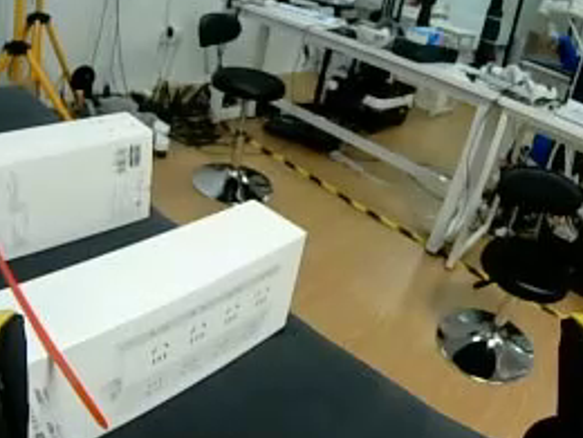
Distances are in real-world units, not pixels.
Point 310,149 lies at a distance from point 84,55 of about 1.46m.
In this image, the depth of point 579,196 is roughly 1.40m.
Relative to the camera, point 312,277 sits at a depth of 1.77m.
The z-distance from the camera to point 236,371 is 0.38m.
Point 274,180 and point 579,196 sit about 1.43m from each other.
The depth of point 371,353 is 1.49m.
